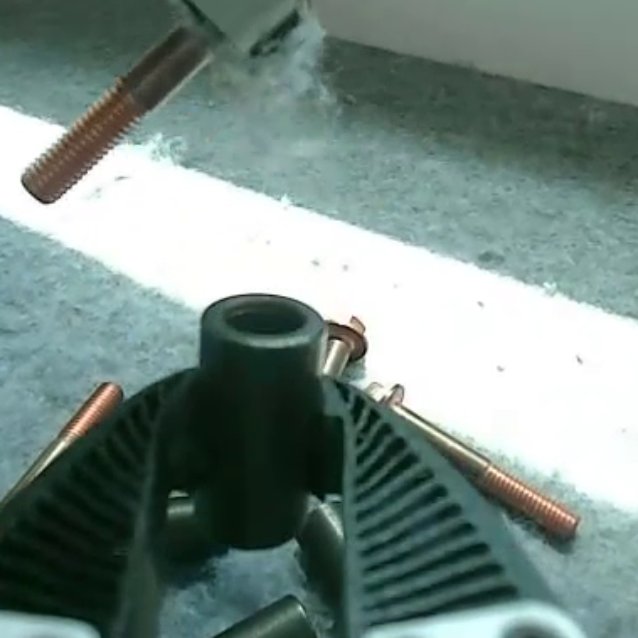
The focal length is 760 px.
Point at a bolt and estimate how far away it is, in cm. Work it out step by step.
Position in the image: (558, 521)
Edge pixels: (369, 385), (572, 534)
Span in the image = sqrt((572 - 369)**2 + (534 - 385)**2) = 252 px
Real span ~ 7.9 cm
Depth = focal length * real span / span in the image = 760 * 7.9 / 252 = 23.8 cm
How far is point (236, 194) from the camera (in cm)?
36.9
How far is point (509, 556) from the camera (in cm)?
8.2
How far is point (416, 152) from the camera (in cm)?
39.8
